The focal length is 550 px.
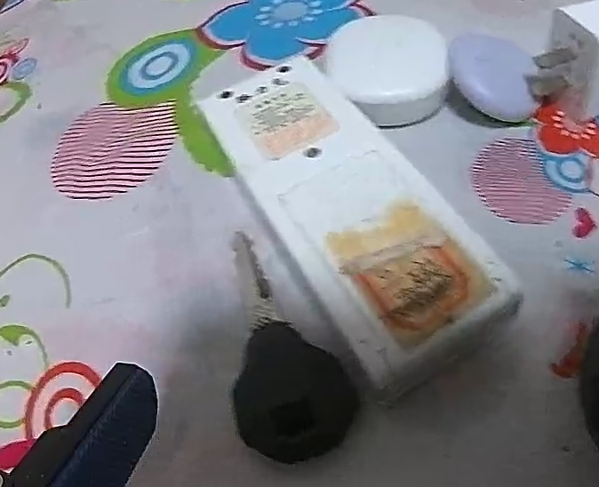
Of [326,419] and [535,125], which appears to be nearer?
[326,419]

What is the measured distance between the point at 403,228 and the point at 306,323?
38mm

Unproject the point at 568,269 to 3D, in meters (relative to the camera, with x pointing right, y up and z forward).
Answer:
(0.078, -0.008, 0.146)

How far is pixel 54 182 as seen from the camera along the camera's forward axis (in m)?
0.202

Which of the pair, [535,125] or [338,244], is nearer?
[338,244]

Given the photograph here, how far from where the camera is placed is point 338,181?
152 millimetres

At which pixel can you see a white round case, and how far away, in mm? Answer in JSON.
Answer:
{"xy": [388, 70], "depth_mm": 184}

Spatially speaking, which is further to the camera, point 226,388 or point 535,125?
point 535,125

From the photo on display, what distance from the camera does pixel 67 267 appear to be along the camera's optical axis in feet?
0.579

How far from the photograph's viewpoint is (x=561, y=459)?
11.6 centimetres

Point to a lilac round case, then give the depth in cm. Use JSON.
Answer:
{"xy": [493, 77], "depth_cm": 17.4}

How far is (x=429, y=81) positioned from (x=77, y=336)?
0.143m

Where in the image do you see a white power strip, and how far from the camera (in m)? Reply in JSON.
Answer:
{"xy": [364, 215], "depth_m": 0.144}

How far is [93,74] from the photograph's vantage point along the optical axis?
24.4 centimetres

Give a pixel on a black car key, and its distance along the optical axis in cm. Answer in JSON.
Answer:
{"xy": [289, 393], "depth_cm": 13.4}

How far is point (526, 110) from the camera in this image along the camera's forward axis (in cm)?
17.6

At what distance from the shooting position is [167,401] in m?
0.144

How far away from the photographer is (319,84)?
180mm

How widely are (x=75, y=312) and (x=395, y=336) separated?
10.3 centimetres

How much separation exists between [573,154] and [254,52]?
140 mm

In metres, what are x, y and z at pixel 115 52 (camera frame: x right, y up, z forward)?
(-0.094, 0.093, 0.251)
